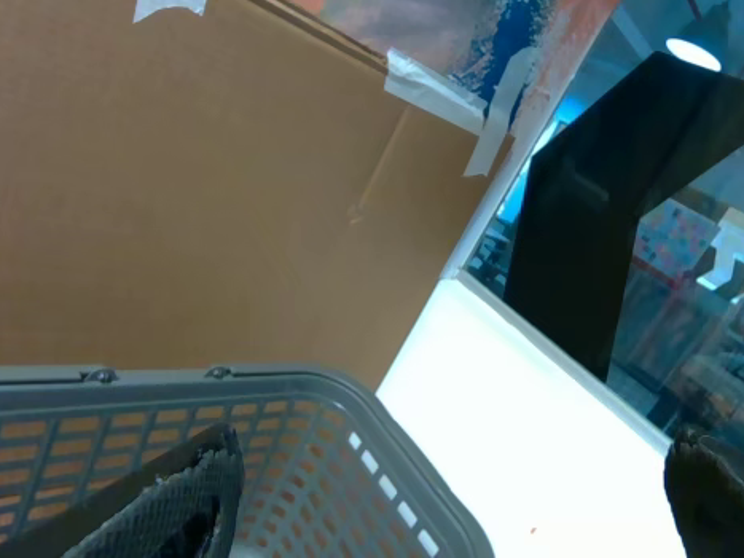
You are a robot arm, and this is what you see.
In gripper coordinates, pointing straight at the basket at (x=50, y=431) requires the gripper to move down.
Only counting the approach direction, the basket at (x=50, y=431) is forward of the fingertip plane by 0.230 m.
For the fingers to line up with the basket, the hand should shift 0.311 m left.
